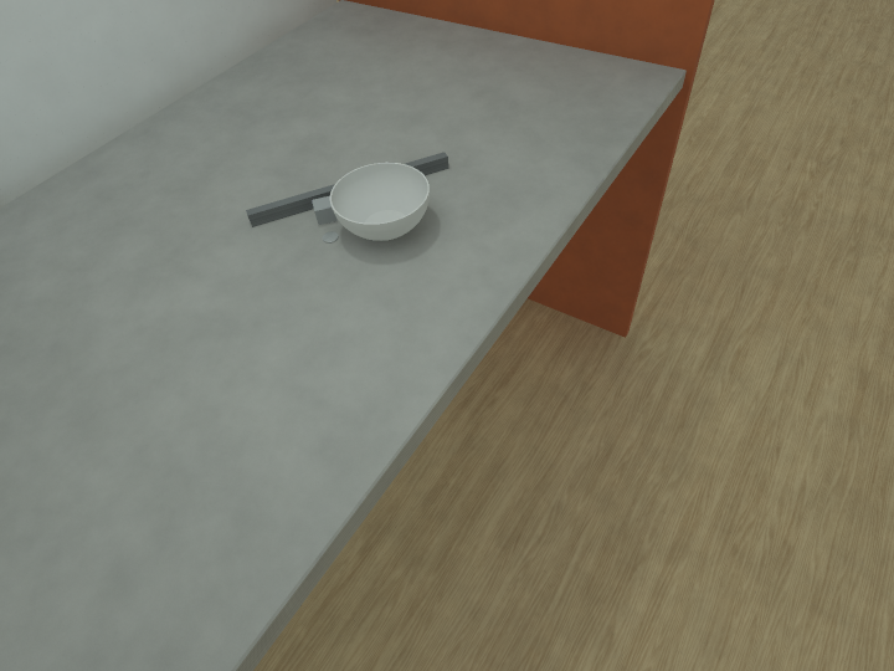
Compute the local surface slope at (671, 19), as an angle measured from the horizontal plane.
90 deg

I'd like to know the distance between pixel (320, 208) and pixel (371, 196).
6 cm

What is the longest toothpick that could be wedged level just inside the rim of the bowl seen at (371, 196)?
11 cm

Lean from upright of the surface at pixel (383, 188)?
35 deg

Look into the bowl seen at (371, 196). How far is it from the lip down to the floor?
5 cm

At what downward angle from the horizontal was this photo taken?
50 deg

